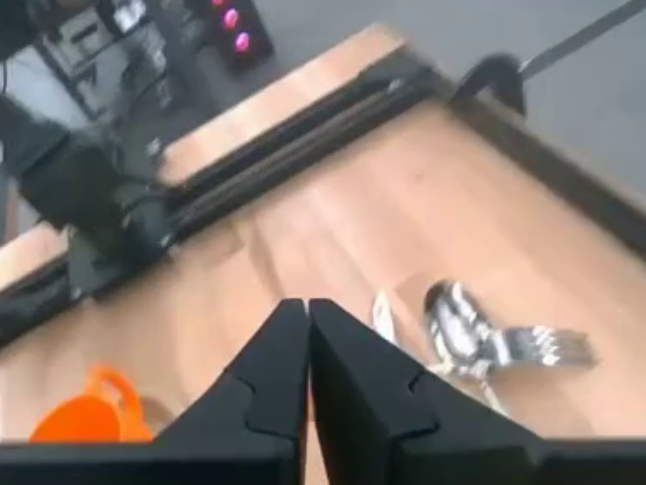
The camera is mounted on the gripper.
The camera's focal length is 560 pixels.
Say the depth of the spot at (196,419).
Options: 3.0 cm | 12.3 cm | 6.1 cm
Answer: 6.1 cm
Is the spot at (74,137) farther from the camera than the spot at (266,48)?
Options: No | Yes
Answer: No
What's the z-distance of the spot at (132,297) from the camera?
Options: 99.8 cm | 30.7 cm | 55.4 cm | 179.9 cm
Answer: 55.4 cm
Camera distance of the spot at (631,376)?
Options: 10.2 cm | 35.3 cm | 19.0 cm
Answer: 35.3 cm
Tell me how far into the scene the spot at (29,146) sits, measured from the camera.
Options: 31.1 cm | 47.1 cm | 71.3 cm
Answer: 47.1 cm
